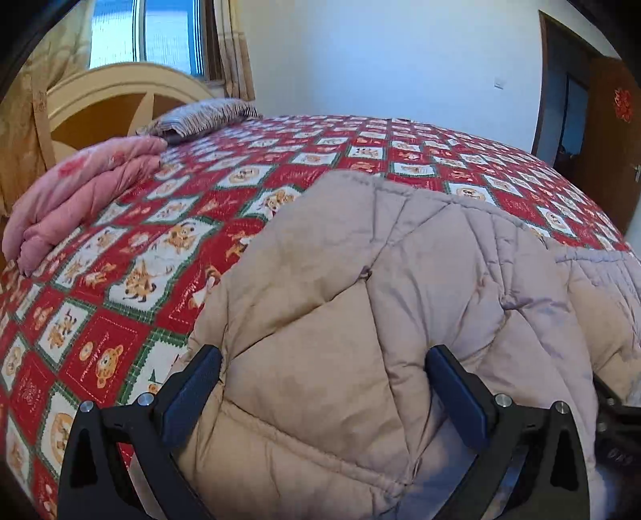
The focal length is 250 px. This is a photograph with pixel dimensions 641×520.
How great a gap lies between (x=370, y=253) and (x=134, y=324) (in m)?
0.207

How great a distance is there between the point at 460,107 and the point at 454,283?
1.827 m

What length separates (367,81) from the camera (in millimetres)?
1294

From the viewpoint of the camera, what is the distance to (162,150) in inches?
22.30

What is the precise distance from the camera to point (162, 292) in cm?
20.1

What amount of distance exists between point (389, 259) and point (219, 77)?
1946 mm

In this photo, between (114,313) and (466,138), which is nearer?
(114,313)

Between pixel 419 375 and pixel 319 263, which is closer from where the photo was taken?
pixel 419 375

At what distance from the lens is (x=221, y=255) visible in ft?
0.783

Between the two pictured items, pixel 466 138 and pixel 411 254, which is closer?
pixel 411 254

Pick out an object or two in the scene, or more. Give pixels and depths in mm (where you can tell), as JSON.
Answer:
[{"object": "striped pillow", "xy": [200, 119], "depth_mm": 856}, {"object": "headboard", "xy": [119, 95]}, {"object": "beige quilted coat", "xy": [360, 320], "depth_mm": 109}, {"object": "folded pink blanket", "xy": [80, 199]}, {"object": "bed", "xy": [360, 159], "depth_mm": 465}, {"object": "red patchwork bedspread", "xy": [119, 280], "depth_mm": 215}]

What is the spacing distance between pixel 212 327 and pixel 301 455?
0.072 meters

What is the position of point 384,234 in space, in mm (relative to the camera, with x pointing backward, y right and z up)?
(-144, 38, 22)

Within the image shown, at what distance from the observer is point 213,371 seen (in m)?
0.093

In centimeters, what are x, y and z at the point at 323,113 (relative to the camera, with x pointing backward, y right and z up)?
(-151.4, 1.1, 114.1)

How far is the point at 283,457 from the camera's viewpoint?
73 millimetres

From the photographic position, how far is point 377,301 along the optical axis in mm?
115

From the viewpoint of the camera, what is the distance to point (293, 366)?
9.4 centimetres
